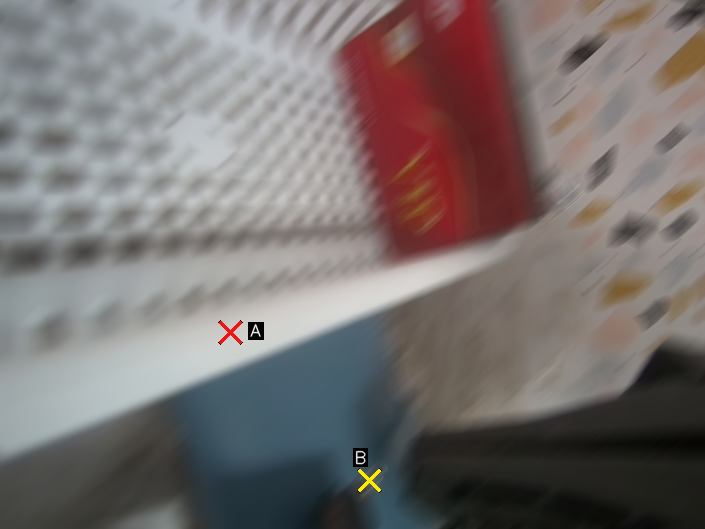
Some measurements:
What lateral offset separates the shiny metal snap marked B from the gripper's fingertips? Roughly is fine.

Roughly 10 millimetres to the right for the shiny metal snap marked B.

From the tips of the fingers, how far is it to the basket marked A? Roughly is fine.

Something like 66 millimetres.

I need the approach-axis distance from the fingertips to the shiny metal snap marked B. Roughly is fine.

I'd say 14 millimetres.

